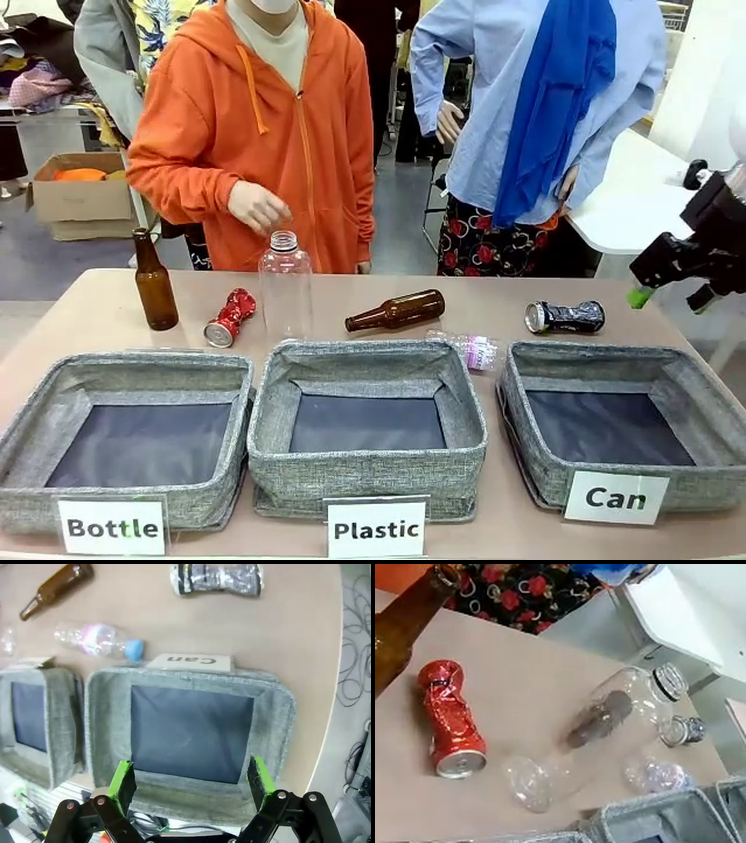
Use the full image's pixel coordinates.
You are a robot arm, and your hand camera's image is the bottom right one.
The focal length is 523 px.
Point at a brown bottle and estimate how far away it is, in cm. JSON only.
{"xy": [377, 657], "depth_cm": 36.8}
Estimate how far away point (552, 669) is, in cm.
81.9
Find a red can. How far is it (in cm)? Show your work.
Position in the image: (450, 718)
Endpoints: (428, 722), (472, 715)
Size in pixels = sqrt((472 - 428)**2 + (722 - 715)**2) = 45 px
Real size ~ 4.6 cm
Depth = focal length * real size / size in pixels = 523 * 4.6 / 45 = 53.5 cm
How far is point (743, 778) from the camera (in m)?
1.032
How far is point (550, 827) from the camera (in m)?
0.615
